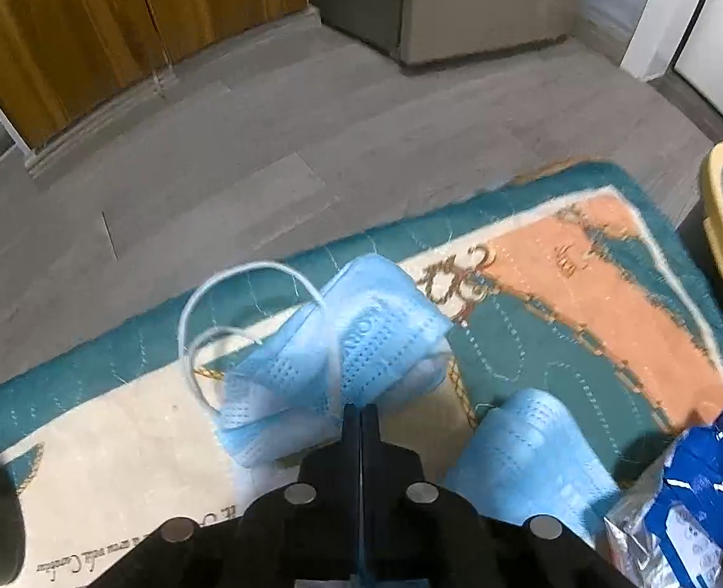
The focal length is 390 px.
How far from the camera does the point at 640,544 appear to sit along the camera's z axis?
0.307ft

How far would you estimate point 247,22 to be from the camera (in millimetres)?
583

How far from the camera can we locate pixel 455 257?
0.175 m

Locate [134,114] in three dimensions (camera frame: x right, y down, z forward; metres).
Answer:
(-0.421, -0.347, 0.585)

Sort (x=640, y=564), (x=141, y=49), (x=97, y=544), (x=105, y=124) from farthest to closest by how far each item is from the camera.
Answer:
(x=105, y=124), (x=141, y=49), (x=97, y=544), (x=640, y=564)

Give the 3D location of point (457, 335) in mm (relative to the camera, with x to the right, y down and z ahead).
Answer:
(41, 17, 161)

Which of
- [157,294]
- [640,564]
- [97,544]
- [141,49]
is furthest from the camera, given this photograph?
[141,49]

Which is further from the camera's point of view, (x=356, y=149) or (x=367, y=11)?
(x=367, y=11)

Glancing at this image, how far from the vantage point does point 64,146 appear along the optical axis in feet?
1.715

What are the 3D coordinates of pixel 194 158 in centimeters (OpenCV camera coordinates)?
(-26.0, -21.7, 54.5)

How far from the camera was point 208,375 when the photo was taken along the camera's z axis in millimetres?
153

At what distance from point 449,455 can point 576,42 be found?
111.9 centimetres

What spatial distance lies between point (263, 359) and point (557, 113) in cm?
71.2

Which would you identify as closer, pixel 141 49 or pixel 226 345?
pixel 226 345

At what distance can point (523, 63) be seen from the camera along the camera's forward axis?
0.676 m

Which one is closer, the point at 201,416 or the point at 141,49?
the point at 201,416

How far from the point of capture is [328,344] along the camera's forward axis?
126 millimetres

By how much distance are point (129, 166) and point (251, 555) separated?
674 millimetres

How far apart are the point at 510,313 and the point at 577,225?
0.222 ft

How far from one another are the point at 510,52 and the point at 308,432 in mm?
887

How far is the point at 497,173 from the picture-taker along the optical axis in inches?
20.52

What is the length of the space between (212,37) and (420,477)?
768 millimetres

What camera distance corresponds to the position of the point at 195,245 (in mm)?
472
